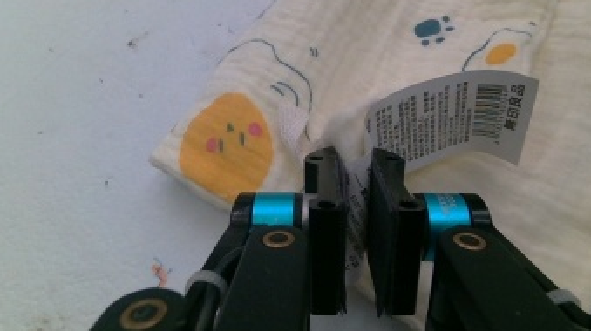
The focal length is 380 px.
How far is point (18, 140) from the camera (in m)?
0.19
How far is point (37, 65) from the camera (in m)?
0.22
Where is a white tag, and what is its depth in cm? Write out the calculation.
Position in the image: (450, 119)
Endpoints: (366, 126), (531, 115)
Size in the image = sqrt((531 - 366)^2 + (126 - 115)^2) = 165 px
Actual size: about 4.4 cm
Distance from the camera = focal length * actual size / size in the image = 380 * 4.4 / 165 = 10.1 cm
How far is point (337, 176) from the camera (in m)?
0.09
